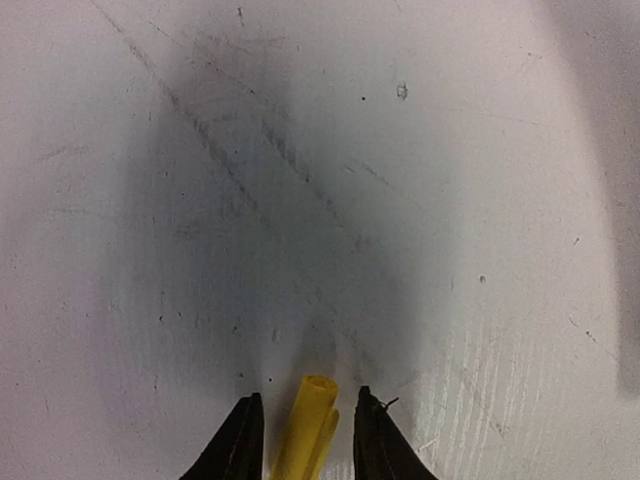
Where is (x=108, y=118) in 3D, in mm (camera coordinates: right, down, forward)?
(-72, -41, 99)

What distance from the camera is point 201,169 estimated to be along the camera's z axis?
0.329 feet

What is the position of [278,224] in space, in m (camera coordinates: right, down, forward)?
(-0.012, -0.005, 0.101)

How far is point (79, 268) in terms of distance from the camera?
0.320ft

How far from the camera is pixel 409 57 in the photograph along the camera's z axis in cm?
10.5

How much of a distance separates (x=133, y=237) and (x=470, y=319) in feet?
0.359

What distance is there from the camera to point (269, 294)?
0.100 meters

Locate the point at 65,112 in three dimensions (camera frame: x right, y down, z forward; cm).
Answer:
(-9.3, -4.6, 9.9)

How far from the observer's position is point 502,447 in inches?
4.04

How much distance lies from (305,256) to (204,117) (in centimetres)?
5.4

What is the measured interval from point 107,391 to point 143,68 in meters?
0.112

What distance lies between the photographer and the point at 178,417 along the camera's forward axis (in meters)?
0.098

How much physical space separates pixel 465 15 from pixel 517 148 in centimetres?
5.5

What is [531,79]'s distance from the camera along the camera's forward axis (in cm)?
10.7

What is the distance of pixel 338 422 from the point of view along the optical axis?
10.0 centimetres

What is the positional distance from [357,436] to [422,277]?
2.03 inches

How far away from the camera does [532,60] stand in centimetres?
10.7
